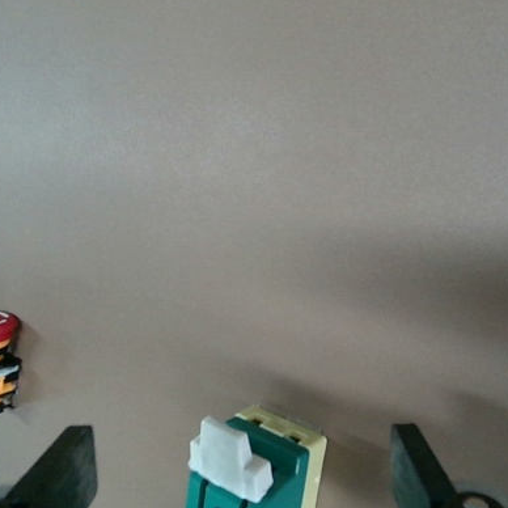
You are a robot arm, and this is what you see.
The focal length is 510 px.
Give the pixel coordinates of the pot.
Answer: I'd need a view that shows the pot, and this one doesn't.
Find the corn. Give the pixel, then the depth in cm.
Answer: I'd need a view that shows the corn, and this one doesn't.
